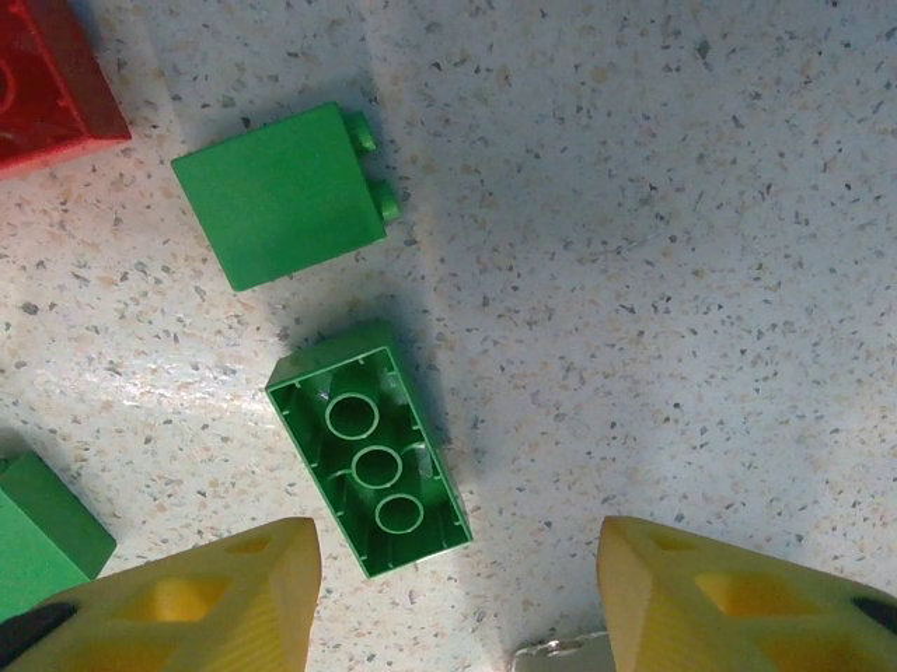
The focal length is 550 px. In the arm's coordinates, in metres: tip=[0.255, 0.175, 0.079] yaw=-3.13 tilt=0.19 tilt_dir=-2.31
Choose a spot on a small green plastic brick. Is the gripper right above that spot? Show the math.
Small green plastic brick: pixel (344, 398)
Where the gripper would land: (430, 411)
Error right in the image ≈ -0.022 m
Error up in the image ≈ 0.004 m
Image right, in the arm's axes = (cos(yaw), sin(yaw)) = (cos(-3.13), sin(-3.13)) = (-1.000, -0.012)
Image up, in the arm's axes = (-sin(yaw), cos(yaw)) = (0.012, -1.000)
Move = error right × image right + error up × image up = -0.022 × (-1.000, -0.012) + 0.004 × (0.012, -1.000) = (0.022, -0.004) m
New position = tip + move = (0.255, 0.175) + (0.022, -0.004) = (0.277, 0.171) m
Distance to move = √(0.022² + (-0.004)²) = 0.022 m
Lined up (within 0.02 m)? 0.022 ≥ 0.02, so no
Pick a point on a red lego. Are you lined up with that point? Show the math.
Red lego: pixel (60, 115)
Where the gripper would land: (430, 411)
Error right in the image ≈ -0.071 m
Error up in the image ≈ 0.072 m
Image right, in the arm's axes = (cos(yaw), sin(yaw)) = (cos(-3.13), sin(-3.13)) = (-1.000, -0.012)
Image up, in the arm's axes = (-sin(yaw), cos(yaw)) = (0.012, -1.000)
Move = error right × image right + error up × image up = -0.071 × (-1.000, -0.012) + 0.072 × (0.012, -1.000) = (0.072, -0.071) m
New position = tip + move = (0.255, 0.175) + (0.072, -0.071) = (0.327, 0.104) m
Distance to move = √(0.072² + (-0.071)²) = 0.101 m
Lined up (within 0.02 m)? 0.101 ≥ 0.02, so no
